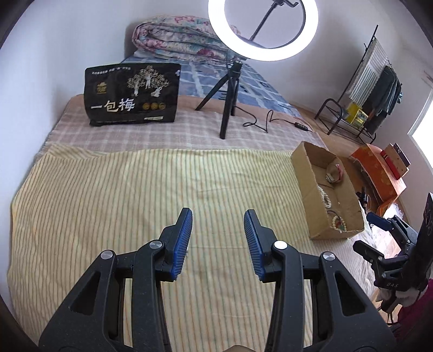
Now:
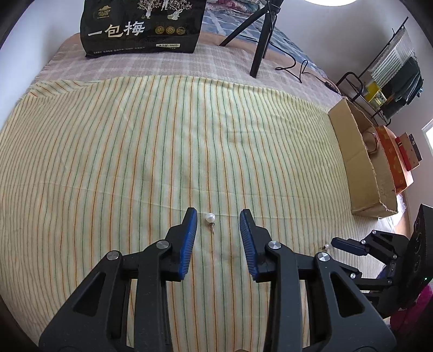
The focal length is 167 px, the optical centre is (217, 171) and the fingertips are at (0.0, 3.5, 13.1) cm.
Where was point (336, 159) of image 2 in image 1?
[293, 198]
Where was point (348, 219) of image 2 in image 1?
[305, 244]
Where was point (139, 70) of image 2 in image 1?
[133, 144]
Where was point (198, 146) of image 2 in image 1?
[177, 204]
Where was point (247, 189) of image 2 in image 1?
[210, 230]
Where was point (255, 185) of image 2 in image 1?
[216, 228]
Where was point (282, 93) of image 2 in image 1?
[244, 150]
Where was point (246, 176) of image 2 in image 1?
[209, 222]
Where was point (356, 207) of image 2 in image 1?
[313, 234]
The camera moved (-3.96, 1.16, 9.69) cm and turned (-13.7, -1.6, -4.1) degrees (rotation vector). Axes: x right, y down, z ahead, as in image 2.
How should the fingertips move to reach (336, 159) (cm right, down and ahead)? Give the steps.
In image 1: (293, 198)
Lens distortion: too large to triangulate
Estimated depth ≈ 24.9 cm
Right of the camera ≈ 21.9 cm
Down from the camera ≈ -2.0 cm
From the fingertips = (right, down, depth) − fingertips = (21.9, -2.0, 24.9) − (0.0, 3.5, 13.1) = (21.9, -5.5, 11.8) cm
If I closed now, would that point be between the fingertips? no
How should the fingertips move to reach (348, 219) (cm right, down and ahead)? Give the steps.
In image 1: (305, 244)
Lens distortion: too large to triangulate
Estimated depth ≈ 20.4 cm
Right of the camera ≈ 21.7 cm
Down from the camera ≈ 8.1 cm
From the fingertips = (right, down, depth) − fingertips = (21.7, 8.1, 20.4) − (0.0, 3.5, 13.1) = (21.7, 4.6, 7.3) cm
If I closed now, would that point be between the fingertips? no
